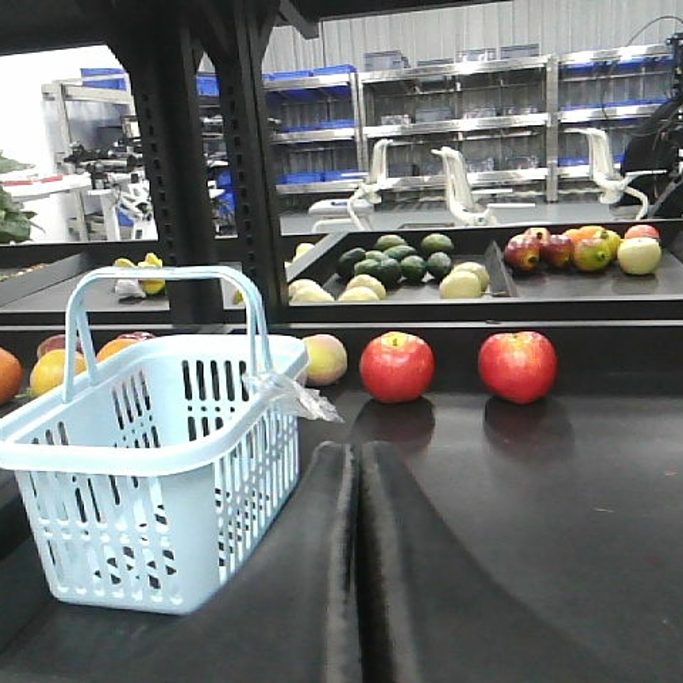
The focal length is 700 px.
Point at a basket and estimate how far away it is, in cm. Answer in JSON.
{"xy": [154, 470], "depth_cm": 48.3}
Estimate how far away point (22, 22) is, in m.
1.37
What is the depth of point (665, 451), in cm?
74.8
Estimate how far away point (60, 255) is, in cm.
205.5
